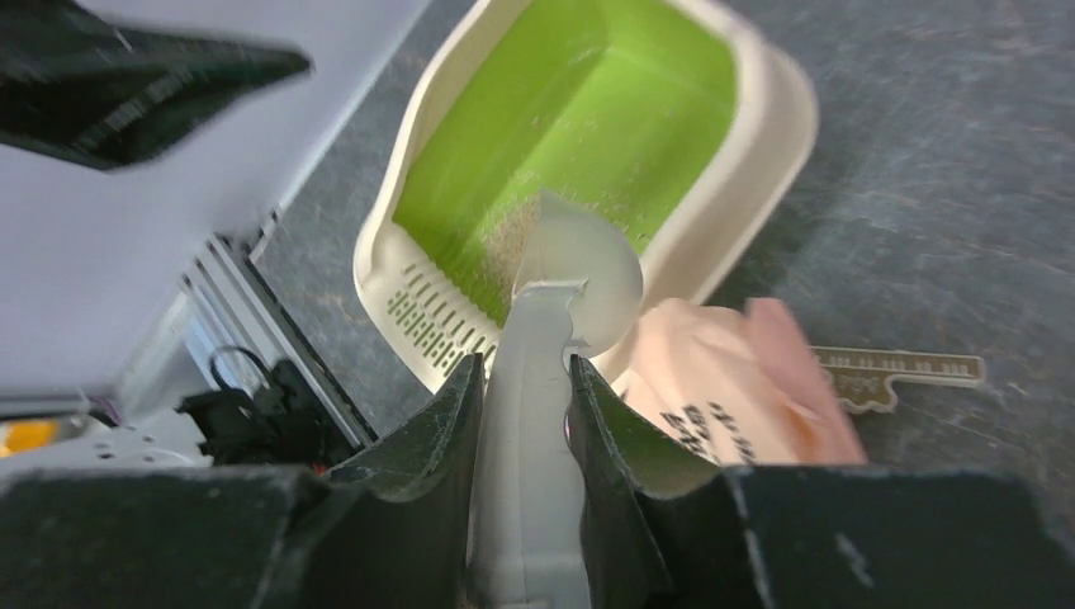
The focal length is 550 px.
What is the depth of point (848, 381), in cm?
40.0
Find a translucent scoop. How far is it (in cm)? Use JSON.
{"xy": [576, 292], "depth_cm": 18.1}
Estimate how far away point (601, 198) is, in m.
0.50
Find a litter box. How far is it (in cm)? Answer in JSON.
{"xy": [629, 104], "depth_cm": 49.9}
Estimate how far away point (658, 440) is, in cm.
8.9
